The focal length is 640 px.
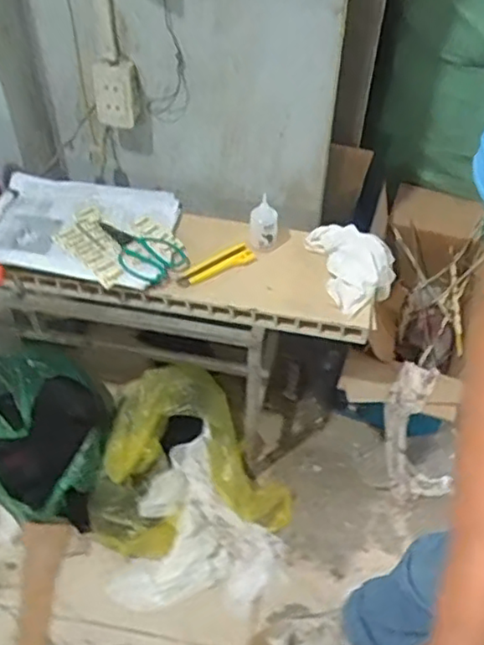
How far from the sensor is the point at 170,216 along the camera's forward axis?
115.6 centimetres

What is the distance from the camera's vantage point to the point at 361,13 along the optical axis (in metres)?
1.148

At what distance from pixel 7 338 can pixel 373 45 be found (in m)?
1.003

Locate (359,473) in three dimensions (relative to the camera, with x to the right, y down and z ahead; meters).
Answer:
(0.259, 0.330, 1.401)

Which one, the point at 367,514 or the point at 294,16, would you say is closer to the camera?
the point at 294,16

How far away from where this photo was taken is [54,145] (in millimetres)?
1177

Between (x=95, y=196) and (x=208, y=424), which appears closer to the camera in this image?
(x=95, y=196)

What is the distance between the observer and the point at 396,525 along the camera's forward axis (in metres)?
1.332

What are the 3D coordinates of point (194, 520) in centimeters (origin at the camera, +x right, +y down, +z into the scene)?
(-9.0, 38.5, 127.7)

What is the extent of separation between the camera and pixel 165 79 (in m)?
1.142

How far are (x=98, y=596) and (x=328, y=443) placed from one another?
55.7 cm

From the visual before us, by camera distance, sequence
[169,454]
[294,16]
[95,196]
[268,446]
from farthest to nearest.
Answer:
[268,446], [169,454], [95,196], [294,16]

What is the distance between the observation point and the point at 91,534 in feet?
4.267

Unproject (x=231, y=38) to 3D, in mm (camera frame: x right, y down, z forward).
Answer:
(-17, -476, 1045)

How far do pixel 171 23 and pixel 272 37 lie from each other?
0.590 ft

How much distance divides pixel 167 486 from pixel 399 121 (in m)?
1.039

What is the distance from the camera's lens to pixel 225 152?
122.0cm

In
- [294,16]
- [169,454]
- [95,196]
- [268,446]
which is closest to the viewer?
[294,16]

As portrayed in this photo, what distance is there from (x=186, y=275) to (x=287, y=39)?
436mm

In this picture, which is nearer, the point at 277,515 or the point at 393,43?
the point at 277,515

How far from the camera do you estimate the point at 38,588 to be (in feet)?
4.166

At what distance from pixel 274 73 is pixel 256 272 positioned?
1.160 feet

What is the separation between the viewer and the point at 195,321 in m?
1.073
